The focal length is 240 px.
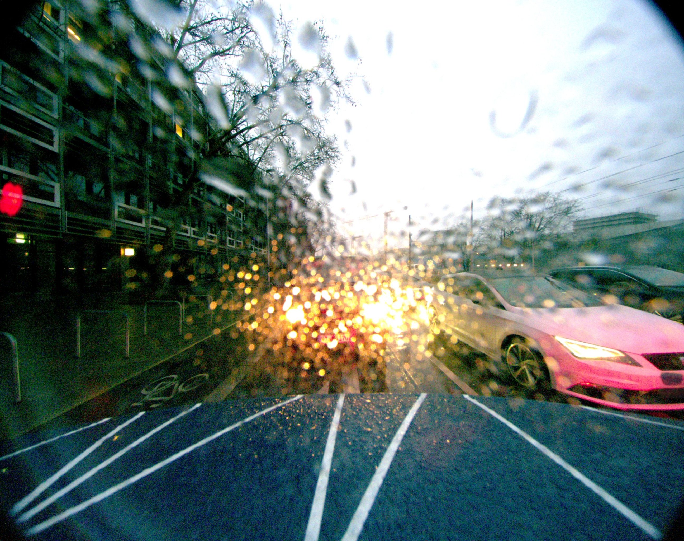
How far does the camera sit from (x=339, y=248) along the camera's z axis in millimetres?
64073

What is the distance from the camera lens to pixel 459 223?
70.4 meters

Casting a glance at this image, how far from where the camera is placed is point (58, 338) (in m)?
6.02

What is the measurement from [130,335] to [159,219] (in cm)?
1443

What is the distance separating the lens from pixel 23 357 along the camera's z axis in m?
4.72

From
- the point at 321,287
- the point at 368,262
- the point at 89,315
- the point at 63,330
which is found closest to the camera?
the point at 321,287

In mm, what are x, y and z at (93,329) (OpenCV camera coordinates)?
(-7275, 1632, 6987)

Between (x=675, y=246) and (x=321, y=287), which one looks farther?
(x=675, y=246)

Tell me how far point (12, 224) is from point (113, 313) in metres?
6.35

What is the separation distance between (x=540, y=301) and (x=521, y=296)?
1.09 ft

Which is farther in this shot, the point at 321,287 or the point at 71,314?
the point at 71,314

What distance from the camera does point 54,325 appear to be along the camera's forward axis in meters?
7.33

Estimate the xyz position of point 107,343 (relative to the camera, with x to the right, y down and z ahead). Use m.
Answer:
(-5.64, 1.66, 5.73)

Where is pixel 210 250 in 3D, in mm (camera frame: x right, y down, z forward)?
(-13675, -2376, 24820)

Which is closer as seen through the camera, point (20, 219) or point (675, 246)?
point (20, 219)

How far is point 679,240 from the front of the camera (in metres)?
29.1

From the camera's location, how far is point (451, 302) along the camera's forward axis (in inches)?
190

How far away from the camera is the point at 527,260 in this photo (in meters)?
64.9

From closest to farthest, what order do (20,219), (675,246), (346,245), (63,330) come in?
(63,330) < (20,219) < (675,246) < (346,245)

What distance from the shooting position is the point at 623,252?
3507cm

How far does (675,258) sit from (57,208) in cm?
5686

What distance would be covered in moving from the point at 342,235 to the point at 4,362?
2314 inches

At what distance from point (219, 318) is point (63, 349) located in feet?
12.6
